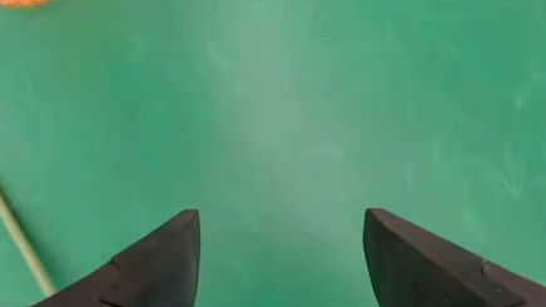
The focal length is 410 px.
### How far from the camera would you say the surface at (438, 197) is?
7.8 in

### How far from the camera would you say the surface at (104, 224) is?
7.7 in

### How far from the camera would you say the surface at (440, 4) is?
9.1 in

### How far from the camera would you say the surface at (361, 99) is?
8.4 in

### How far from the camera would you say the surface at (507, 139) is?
8.1 in

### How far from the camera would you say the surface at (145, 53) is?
8.9 in

